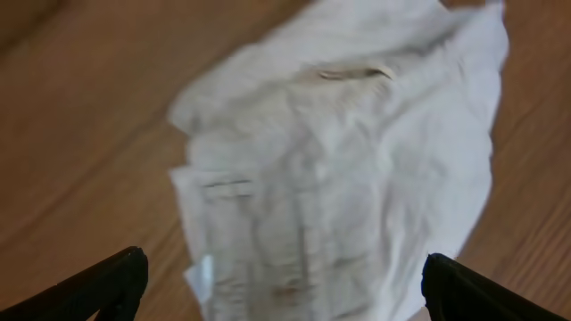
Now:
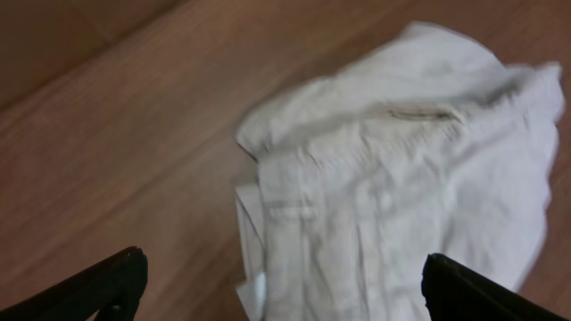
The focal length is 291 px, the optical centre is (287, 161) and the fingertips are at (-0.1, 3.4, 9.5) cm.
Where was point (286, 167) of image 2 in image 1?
[216, 145]
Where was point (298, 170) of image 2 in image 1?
[229, 147]
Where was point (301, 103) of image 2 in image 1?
[230, 75]
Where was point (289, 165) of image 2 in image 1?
[219, 142]
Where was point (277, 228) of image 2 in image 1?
[215, 209]
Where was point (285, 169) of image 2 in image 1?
[215, 148]
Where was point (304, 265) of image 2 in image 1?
[246, 243]
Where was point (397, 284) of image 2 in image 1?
[338, 256]
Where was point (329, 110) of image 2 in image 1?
[259, 79]
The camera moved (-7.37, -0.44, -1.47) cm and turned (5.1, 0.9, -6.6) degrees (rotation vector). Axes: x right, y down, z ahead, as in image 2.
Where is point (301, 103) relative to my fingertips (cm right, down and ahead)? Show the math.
Same point in image 1: (230, 75)
Lens distortion: small
Corrected for the turn = (230, 75) rotated by (-5.1, -0.9, 6.6) degrees = (235, 96)
Shift in x = 235 - 301 = -66 px
Pixels from centre = 235 - 287 = -52 px
Depth = (focal length * move right - pixels from centre * move ahead) / shift = (291 * (-7.37) - (-52) * (-1.47)) / (-66) = (-2144.67 - 76.44) / (-66) = -2221.11 / (-66) = 33.7 cm
Right of the camera = (x - centre x) * depth / focal length = (301 - 287) * 33.7 / 291 = 1.6 cm
Down from the camera = (y - centre y) * depth / focal length = (103 - 161) * 33.7 / 291 = -6.7 cm
Offset = (right, down, depth) - fingertips = (1.6, -6.7, 33.7) - (-0.1, 3.4, 9.5) = (1.7, -10.1, 24.2) cm
Between the fingers? no
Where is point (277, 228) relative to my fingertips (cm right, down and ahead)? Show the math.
Same point in image 1: (215, 209)
Lens distortion: small
Corrected for the turn = (215, 209) rotated by (-5.1, -0.9, 6.6) degrees = (202, 227)
Shift in x = 202 - 277 = -75 px
Pixels from centre = 202 - 287 = -85 px
Depth = (focal length * move right - pixels from centre * move ahead) / shift = (291 * (-7.37) - (-85) * (-1.47)) / (-75) = (-2144.67 - 124.95) / (-75) = -2269.62 / (-75) = 30.3 cm
Right of the camera = (x - centre x) * depth / focal length = (277 - 287) * 30.3 / 291 = -1.0 cm
Down from the camera = (y - centre y) * depth / focal length = (228 - 161) * 30.3 / 291 = 7.0 cm
Offset = (right, down, depth) - fingertips = (-1.0, 7.0, 30.3) - (-0.1, 3.4, 9.5) = (-0.9, 3.6, 20.8) cm
Between the fingers? no
